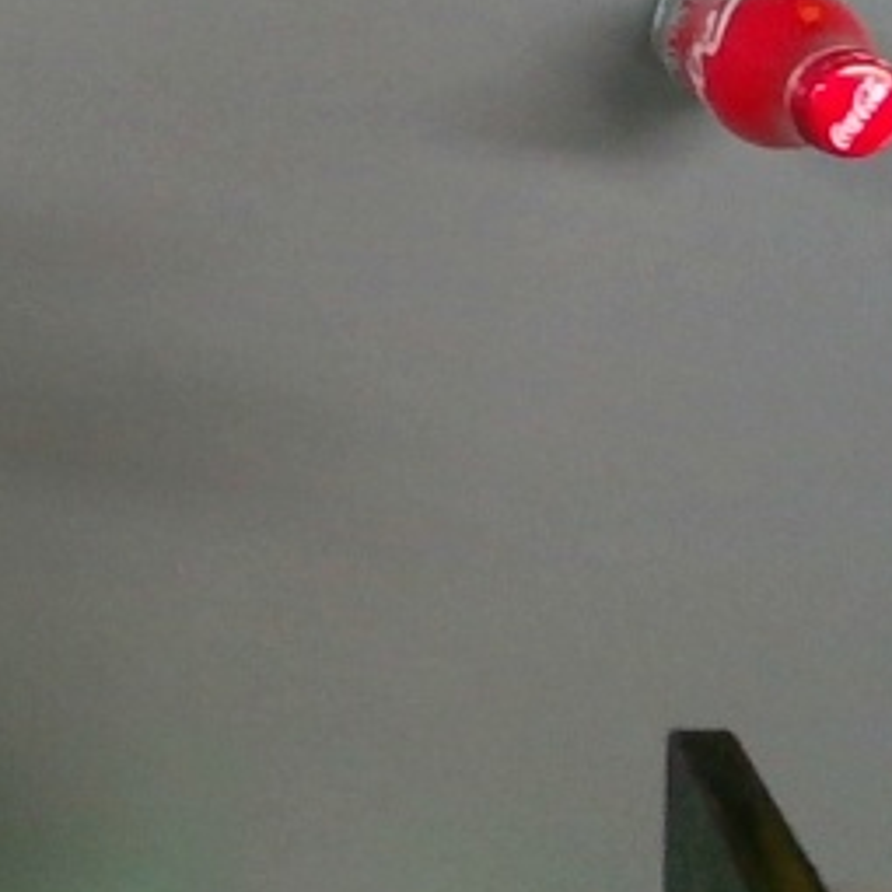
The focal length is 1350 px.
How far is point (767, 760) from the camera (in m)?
0.614
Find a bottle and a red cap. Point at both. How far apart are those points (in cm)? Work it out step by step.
Bottle: at (778, 50), depth ≈ 37.9 cm
Red cap: at (848, 99), depth ≈ 34.5 cm
Gap across the image ≈ 2.0 cm
Depth gap = 37.9 - 34.5 = 3.4 cm
Distance = sqrt(gap across the image^2 + depth gap^2) = sqrt(2.0^2 + 3.4^2) = 3.9 cm
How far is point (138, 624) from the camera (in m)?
0.610
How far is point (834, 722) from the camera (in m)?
0.606
